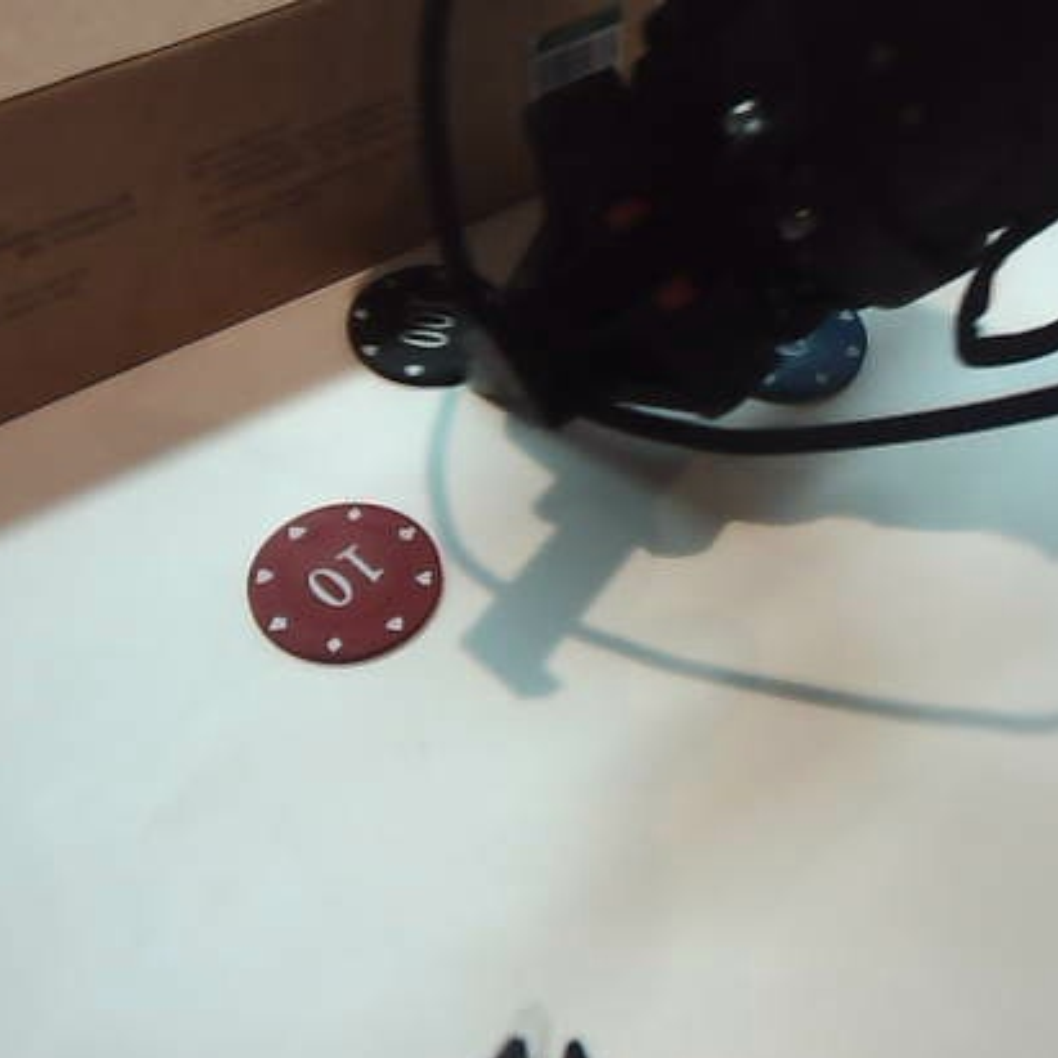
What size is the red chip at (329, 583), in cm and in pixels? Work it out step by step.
True size ~ 3.9 cm
Opposite edges: (248, 583), (441, 583)
Size in pixels = 441 - 248 = 193 px
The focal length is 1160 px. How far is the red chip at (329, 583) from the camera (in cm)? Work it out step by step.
Depth = focal length * true size / size in pixels = 1160 * 3.9 / 193 = 23.4 cm
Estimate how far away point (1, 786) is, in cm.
21.2
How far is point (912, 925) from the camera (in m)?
0.20
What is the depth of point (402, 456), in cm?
25.8
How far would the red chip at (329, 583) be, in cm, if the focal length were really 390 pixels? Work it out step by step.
Depth = focal length * true size / size in pixels = 390 * 3.9 / 193 = 7.9 cm
